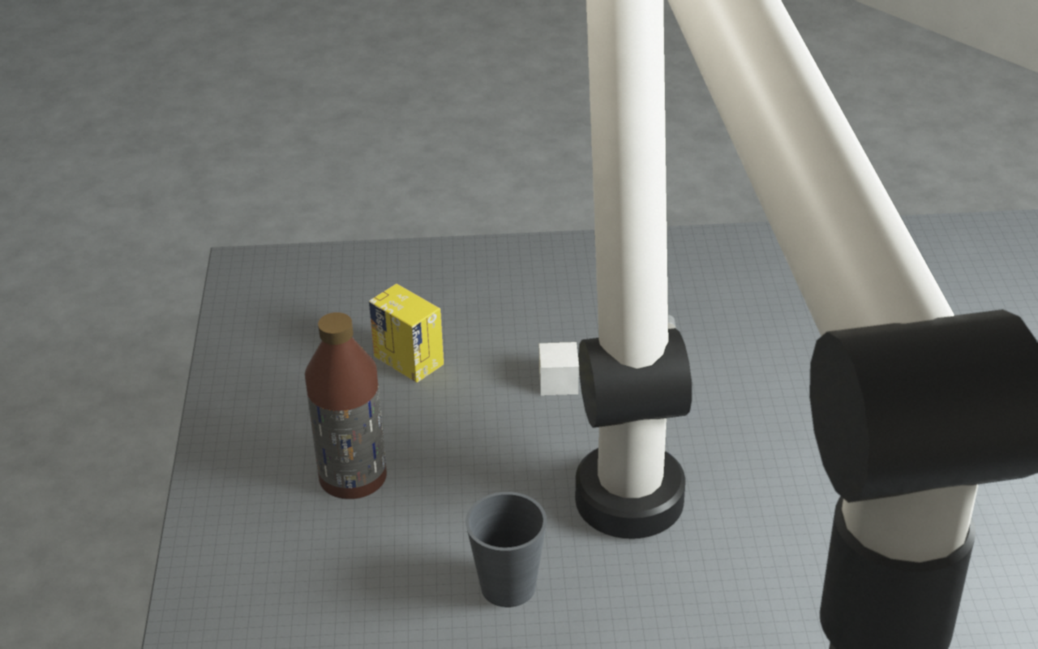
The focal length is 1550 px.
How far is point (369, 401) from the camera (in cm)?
140.7
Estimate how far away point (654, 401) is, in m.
1.33
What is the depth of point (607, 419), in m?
1.34
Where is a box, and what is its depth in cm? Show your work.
Position in the image: (406, 333)
Edge pixels: (402, 287), (411, 379)
Size in the image = sqrt((411 - 402)^2 + (379 - 287)^2) = 92 px
Real size ≈ 9.4 cm
Distance = focal length * real size / size in the image = 1550 * 9.4 / 92 = 158.4 cm
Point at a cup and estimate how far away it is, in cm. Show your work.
Position in the image: (507, 529)
Edge pixels: (492, 603), (510, 492)
Size in the image = sqrt((510 - 492)^2 + (603 - 492)^2) = 112 px
Real size ≈ 9.8 cm
Distance = focal length * real size / size in the image = 1550 * 9.8 / 112 = 135.6 cm
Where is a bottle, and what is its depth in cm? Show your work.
Position in the image: (345, 412)
Edge pixels: (309, 409), (380, 402)
Size in the image = sqrt((380 - 309)^2 + (409 - 402)^2) = 71 px
Real size ≈ 6.4 cm
Distance = focal length * real size / size in the image = 1550 * 6.4 / 71 = 139.7 cm
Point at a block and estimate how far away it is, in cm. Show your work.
Position in the image: (559, 368)
Edge pixels: (558, 343), (558, 394)
Size in the image = 394 - 343 = 51 px
Real size ≈ 5.2 cm
Distance = focal length * real size / size in the image = 1550 * 5.2 / 51 = 158.0 cm
